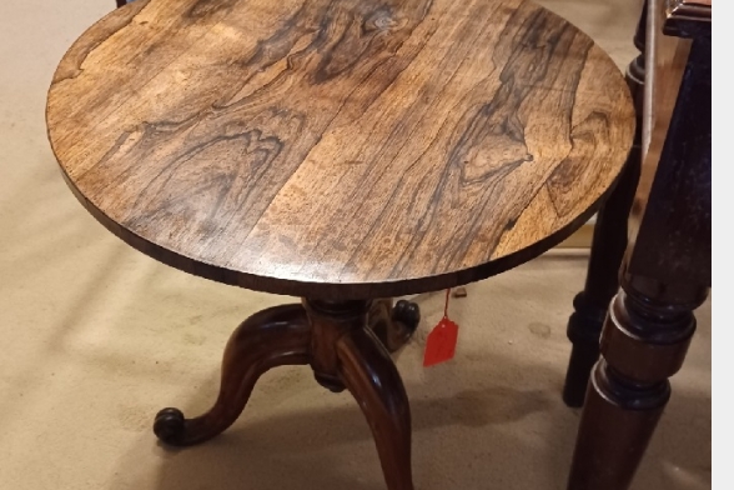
Input: Depth-wise, which is further back, the round wooden table at [336, 163] or the red price tag at [442, 339]?
Output: The red price tag.
Input: Determine the additional camera distance of the spot at pixel [617, 221] over the spot at pixel [477, 78]. Round it. Write numbers in words.
Output: Twenty-one centimetres.
Input: What's the distance between the round wooden table at [336, 163] and the spot at pixel [327, 463]? Round it. Write numbers in words.
Output: Fifty-five centimetres.
Input: Estimate the camera's range to the turned table leg at [607, 241]. Round it. Write numbers in words.
Output: One hundred forty-nine centimetres.
Input: I need the actual distance from the turned table leg at [607, 241] to the red price tag at [442, 339], not the on-screen one. Round it. Write numbers in words.
Output: Twenty-six centimetres.
